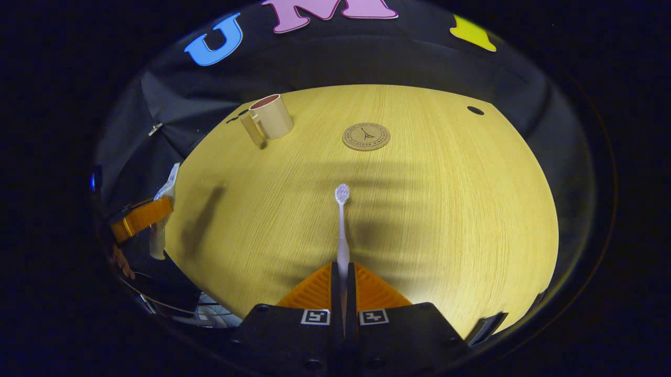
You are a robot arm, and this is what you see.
(1) Say which is nearer to the lens: point [443, 108] or the desk @ [445, 209].
Solution: The desk @ [445, 209]
(2) Quick one: depth of point [415, 290]?
Solution: About 14.4 cm
(3) What distance separates point [365, 212] from the camera?
Solution: About 21.2 cm
(4) Distance of point [209, 190] from the lens?
Solution: About 30.1 cm
(5) Point [461, 104] — depth?
Solution: About 32.9 cm
(6) Any idea how far point [296, 129] is from the desk @ [445, 209]?
Solution: About 34.0 cm
